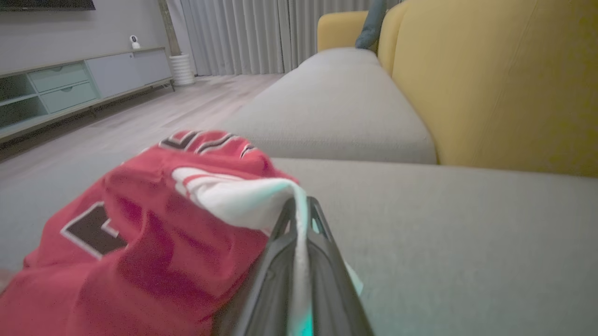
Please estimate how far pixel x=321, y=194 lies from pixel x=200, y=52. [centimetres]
Best guess: 422.6 cm.
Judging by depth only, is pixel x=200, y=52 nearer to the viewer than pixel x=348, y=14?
No.
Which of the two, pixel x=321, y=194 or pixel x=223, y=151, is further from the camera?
Pixel x=321, y=194 is the more distant one.
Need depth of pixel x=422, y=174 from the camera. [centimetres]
Roughly 29.6 cm.
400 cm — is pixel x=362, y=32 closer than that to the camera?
Yes.
